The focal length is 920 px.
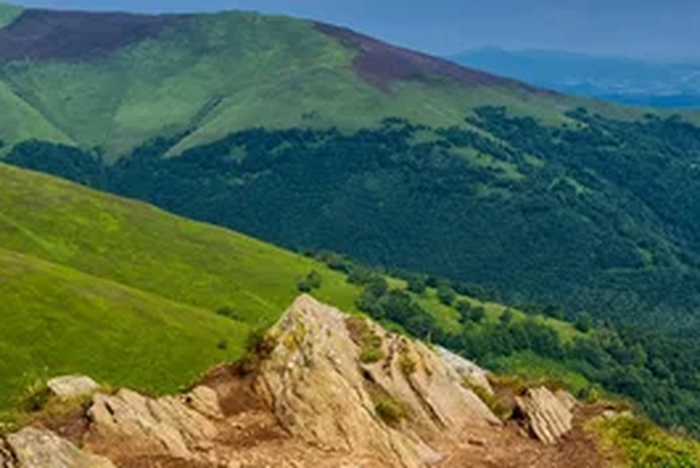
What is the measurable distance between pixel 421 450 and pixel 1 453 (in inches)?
507

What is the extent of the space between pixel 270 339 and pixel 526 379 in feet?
40.3

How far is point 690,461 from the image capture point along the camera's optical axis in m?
28.1

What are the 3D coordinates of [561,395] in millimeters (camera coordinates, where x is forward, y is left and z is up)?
(36556, -8266, -6375)

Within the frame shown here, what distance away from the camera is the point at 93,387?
32.9m

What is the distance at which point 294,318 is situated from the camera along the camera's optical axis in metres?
33.8

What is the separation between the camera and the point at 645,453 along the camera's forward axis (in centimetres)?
2885

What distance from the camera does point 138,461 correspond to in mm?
24888

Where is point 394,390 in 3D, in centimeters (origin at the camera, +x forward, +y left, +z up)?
(3194, -153, -541)

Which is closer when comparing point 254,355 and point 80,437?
point 80,437

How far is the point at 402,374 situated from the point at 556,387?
810 centimetres

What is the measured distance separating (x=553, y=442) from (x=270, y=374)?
9.87 m

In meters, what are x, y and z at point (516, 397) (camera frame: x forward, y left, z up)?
(37.03, -6.59, -6.57)

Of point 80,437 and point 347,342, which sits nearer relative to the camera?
point 80,437

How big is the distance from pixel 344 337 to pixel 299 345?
229cm

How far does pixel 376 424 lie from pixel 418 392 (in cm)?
443

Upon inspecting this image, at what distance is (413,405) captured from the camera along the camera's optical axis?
31.8 metres

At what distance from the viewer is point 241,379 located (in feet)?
107

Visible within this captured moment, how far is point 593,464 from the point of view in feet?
95.0

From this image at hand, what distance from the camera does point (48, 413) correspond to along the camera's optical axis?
29.1 m
